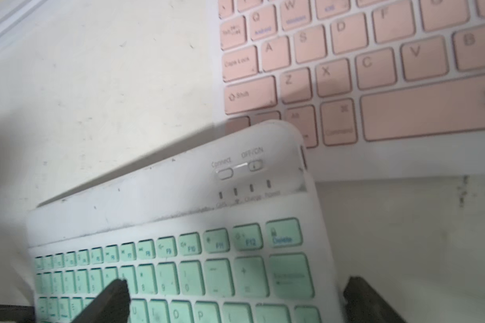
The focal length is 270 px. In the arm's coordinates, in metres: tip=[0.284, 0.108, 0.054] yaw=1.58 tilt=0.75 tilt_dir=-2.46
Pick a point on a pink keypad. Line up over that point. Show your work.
Pink keypad: pixel (433, 30)
Where the gripper would land: (252, 280)
Gap right in the image ≈ 0.067 m
Gap up in the image ≈ 0.096 m
Image right, in the arm's axes = (cos(yaw), sin(yaw)) = (cos(1.58), sin(1.58)) = (-0.009, 1.000)
Image up, in the arm's axes = (-sin(yaw), cos(yaw)) = (-1.000, -0.009)
Move = gap right × image right + gap up × image up = 0.067 × (-0.009, 1.000) + 0.096 × (-1.000, -0.009) = (-0.097, 0.066) m
New position = tip + move = (0.284, 0.108) + (-0.097, 0.066) = (0.187, 0.174) m
Distance to move = √((-0.097)² + 0.066²) = 0.117 m
Lined up already (within 0.02 m)? 0.117 ≥ 0.02, so no
